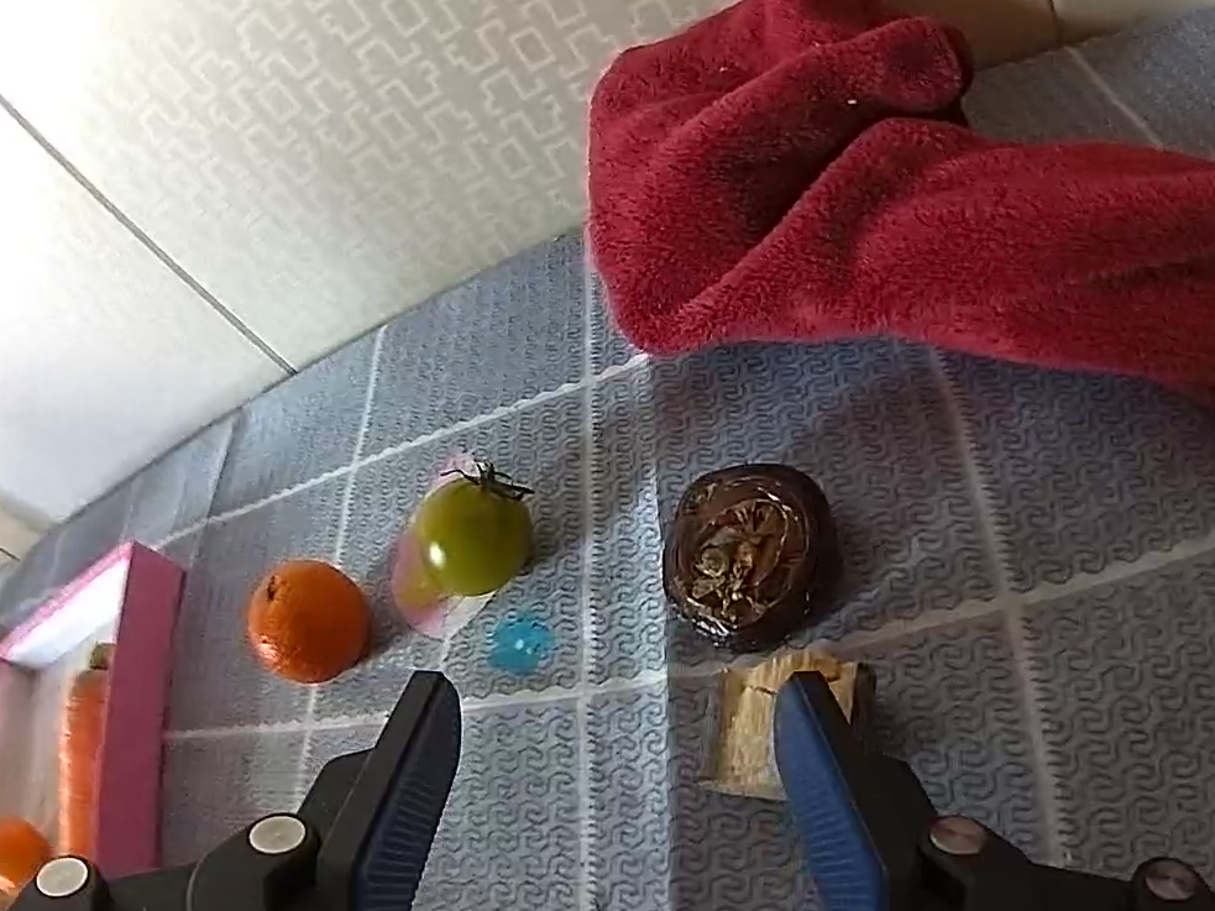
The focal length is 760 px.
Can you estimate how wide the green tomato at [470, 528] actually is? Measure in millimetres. 32 millimetres.
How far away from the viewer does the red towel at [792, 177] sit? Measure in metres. 0.183 metres.
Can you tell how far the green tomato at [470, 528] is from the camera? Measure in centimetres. 20.1 centimetres.
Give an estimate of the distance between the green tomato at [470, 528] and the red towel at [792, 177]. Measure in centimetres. 12.6 centimetres.
